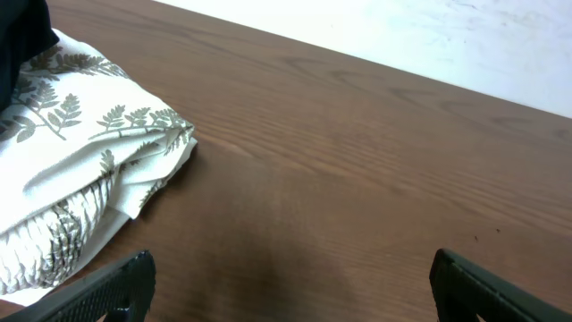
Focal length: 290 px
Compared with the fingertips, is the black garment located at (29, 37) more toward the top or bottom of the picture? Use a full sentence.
The black garment located at (29, 37) is closer to the top edge than the fingertips.
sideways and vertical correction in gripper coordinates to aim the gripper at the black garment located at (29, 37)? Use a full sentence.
The in-plane displacement from the gripper axis to the black garment located at (29, 37) amounts to 14.1 centimetres to the left and 6.4 centimetres up.
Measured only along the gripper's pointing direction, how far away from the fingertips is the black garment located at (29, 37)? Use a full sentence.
Depth-wise, along the approach, the black garment located at (29, 37) lies in front of the fingers by 10.0 centimetres.
